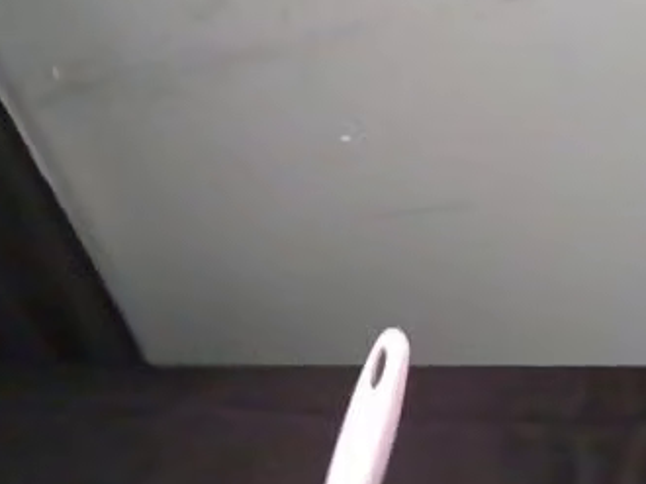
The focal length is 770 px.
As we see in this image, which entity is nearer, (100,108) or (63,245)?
(100,108)

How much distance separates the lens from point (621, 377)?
1.301 ft

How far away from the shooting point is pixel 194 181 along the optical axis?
86.6cm

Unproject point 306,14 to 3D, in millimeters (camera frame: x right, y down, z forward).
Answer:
(-15, -209, 707)

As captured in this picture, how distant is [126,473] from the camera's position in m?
0.47

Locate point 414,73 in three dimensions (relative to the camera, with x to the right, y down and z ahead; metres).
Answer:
(0.082, -0.152, 0.696)

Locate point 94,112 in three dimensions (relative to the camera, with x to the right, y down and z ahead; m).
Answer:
(-0.260, -0.148, 0.872)

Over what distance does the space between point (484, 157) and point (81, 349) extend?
590 mm

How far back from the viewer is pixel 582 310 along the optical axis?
2.509 feet

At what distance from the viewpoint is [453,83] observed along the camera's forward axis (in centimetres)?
68.7

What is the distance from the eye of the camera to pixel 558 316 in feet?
2.56

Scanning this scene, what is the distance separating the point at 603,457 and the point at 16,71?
779 mm

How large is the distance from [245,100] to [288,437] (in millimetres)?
426

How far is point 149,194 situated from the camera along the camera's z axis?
906 millimetres

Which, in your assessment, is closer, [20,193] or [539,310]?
[539,310]

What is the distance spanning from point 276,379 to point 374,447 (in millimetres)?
308

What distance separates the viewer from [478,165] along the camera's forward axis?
0.72 m

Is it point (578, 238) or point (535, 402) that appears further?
point (578, 238)

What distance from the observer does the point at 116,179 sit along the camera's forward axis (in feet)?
3.00

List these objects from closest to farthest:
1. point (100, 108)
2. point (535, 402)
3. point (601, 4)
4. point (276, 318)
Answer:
1. point (535, 402)
2. point (601, 4)
3. point (100, 108)
4. point (276, 318)

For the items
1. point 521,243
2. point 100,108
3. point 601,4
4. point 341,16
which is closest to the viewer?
point 601,4

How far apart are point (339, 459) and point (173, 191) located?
71.2 cm

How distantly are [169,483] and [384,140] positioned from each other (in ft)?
1.34
